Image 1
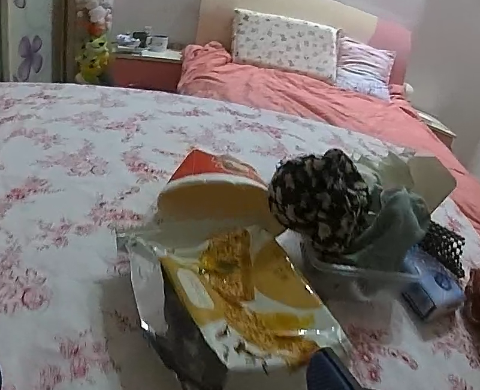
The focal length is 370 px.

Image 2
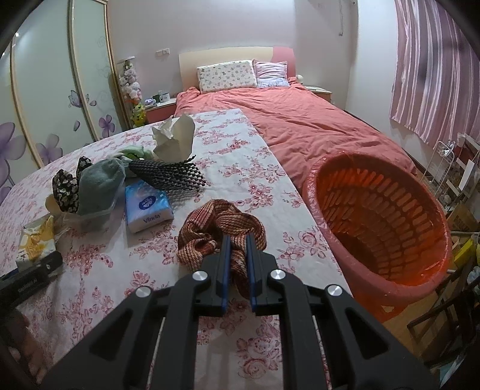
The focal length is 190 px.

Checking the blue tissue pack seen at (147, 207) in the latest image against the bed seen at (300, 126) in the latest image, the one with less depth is the blue tissue pack.
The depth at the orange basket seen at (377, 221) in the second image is 33cm.
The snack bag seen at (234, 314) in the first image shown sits 14cm from the camera.
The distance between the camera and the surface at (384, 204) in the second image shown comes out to 31cm.
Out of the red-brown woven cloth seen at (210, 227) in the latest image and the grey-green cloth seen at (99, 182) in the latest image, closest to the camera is the red-brown woven cloth.
